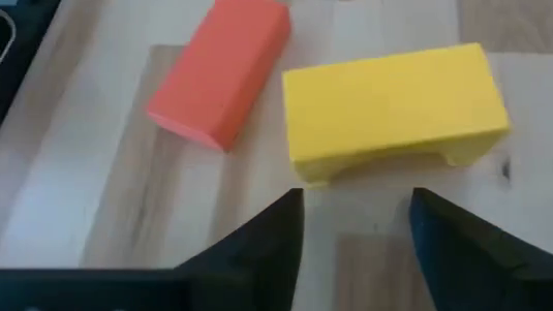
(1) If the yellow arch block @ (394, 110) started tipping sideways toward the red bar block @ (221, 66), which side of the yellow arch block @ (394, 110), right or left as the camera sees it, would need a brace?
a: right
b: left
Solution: b: left
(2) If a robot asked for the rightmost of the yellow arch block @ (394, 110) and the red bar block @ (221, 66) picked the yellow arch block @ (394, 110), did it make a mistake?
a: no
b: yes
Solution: a: no
